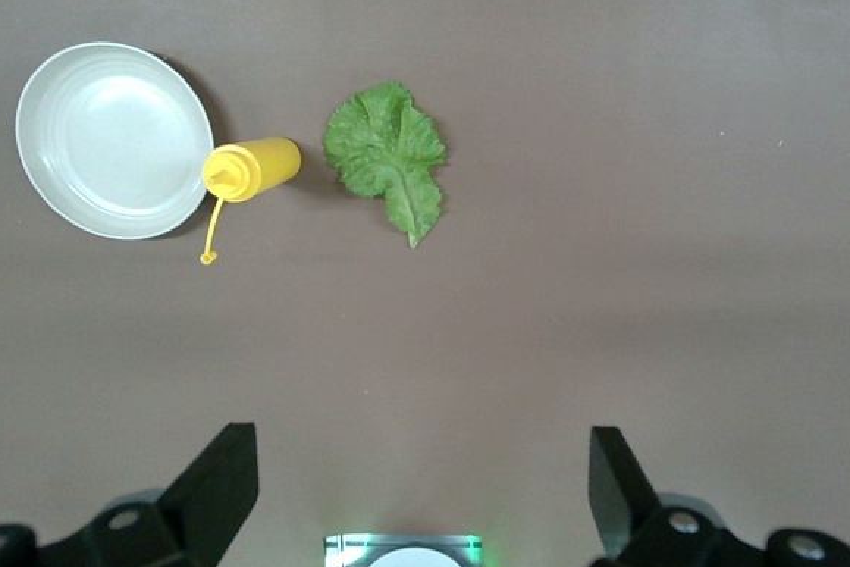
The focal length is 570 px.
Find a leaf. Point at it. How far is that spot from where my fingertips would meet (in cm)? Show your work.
Where the fingertips would meet: at (428, 440), depth: about 16.4 cm
Leaf: at (386, 159), depth: about 58.5 cm
Forward = object depth - fingertip depth = 58.5 - 16.4 = 42.1 cm
Right of the fingertips: about -7.1 cm
Down from the fingertips: about -13.5 cm
Straight-line distance = sqrt(forward^2 + right^2 + down^2) = sqrt(42.1^2 + (-7.1)^2 + (-13.5)^2) = 44.8 cm
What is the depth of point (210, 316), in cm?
63.9
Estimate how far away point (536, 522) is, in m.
0.703
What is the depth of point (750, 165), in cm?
60.7
